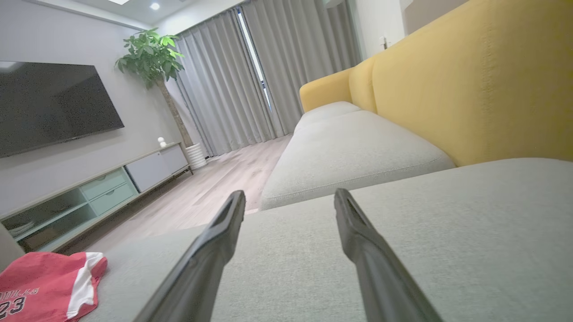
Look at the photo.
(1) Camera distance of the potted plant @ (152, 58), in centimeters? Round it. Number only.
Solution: 280
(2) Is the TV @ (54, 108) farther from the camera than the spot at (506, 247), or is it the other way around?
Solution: TV @ (54, 108)
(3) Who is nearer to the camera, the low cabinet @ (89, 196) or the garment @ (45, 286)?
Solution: garment
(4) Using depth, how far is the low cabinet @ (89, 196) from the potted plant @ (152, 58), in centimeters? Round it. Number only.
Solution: 199
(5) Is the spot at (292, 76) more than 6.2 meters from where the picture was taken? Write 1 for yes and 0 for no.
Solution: 0
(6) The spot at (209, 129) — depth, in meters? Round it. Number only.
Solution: 3.89
